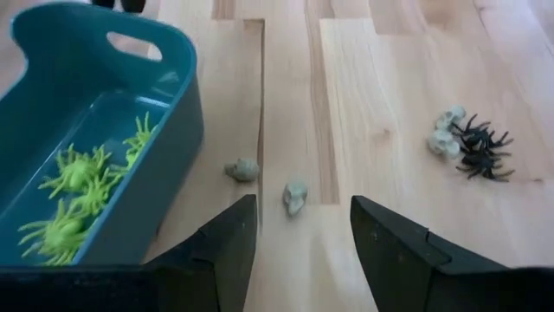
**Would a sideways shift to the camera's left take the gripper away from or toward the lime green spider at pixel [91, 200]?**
toward

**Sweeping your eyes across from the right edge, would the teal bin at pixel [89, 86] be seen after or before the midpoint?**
after

